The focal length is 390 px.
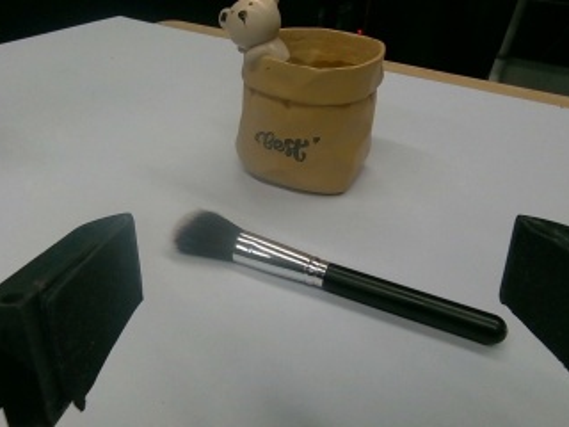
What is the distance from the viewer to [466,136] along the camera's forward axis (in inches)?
11.59

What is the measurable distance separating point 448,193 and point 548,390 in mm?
123

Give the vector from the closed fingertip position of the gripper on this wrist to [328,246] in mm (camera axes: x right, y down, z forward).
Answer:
(13, 11, 87)

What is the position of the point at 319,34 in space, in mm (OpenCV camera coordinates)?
(21, -109, 234)

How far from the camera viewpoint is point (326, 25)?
1818 mm

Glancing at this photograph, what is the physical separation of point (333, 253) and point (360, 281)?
0.107 ft

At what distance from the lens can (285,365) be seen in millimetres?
149

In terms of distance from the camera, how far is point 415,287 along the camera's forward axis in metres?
0.178

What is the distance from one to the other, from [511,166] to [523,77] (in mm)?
1471

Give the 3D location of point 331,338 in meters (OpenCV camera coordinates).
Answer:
(0.019, 0.051, 0.157)

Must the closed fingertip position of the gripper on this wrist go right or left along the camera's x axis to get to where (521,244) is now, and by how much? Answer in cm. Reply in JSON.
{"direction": "right", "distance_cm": 4.2}

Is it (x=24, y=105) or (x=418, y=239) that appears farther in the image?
(x=24, y=105)

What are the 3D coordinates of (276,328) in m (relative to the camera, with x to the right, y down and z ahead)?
(-0.003, 0.048, 0.161)

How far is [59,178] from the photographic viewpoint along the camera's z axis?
0.817 ft

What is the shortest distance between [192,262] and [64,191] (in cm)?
10.9

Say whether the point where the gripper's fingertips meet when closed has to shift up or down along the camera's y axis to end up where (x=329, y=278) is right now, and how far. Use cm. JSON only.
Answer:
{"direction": "down", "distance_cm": 2.2}

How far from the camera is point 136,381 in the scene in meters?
0.144

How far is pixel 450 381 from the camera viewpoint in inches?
5.62

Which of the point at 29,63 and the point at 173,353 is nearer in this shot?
the point at 173,353

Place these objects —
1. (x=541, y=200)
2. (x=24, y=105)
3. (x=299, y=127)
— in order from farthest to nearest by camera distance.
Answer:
(x=24, y=105)
(x=541, y=200)
(x=299, y=127)

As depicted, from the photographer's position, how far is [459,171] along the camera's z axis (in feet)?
0.832

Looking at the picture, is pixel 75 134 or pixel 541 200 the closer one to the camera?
pixel 541 200

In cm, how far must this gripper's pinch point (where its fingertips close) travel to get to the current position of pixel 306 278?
6.2

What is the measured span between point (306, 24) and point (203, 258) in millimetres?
1563

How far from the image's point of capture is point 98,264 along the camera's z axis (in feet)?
0.219

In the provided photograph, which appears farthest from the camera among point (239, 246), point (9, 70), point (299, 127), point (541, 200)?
point (9, 70)

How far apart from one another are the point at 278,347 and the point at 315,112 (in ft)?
0.376
